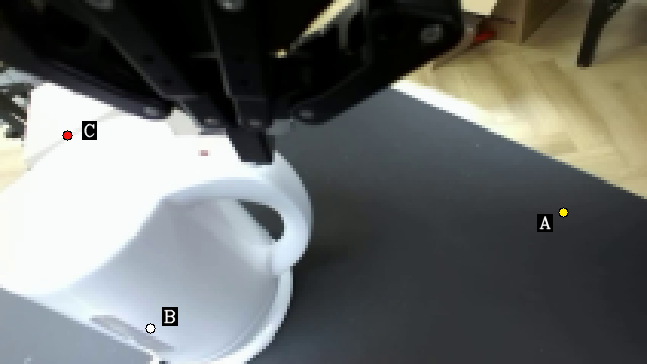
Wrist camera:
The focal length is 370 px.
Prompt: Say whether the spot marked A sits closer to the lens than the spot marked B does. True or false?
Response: False.

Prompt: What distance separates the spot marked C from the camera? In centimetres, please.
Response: 100.2

